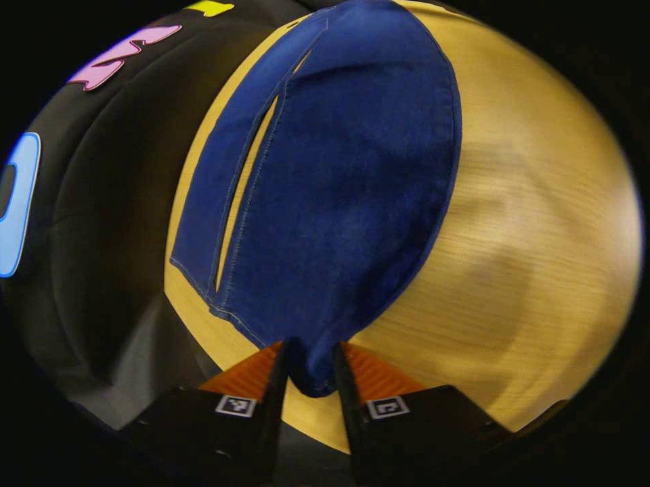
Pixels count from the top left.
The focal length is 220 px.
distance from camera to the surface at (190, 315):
305 millimeters
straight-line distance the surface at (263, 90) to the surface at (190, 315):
424 millimeters
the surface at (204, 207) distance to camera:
274 millimeters
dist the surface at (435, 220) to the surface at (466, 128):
74 millimeters
